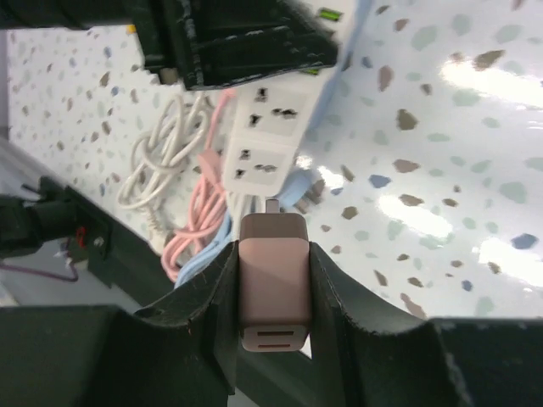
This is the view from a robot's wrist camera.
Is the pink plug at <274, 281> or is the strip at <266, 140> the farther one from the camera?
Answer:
The strip
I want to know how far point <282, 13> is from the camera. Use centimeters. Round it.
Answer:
~16 centimeters
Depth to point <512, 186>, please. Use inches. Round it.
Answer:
~10 inches
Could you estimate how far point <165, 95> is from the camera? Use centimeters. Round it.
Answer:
~41 centimeters
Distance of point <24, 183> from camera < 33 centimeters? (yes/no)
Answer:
No
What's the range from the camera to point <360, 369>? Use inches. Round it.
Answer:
~2 inches
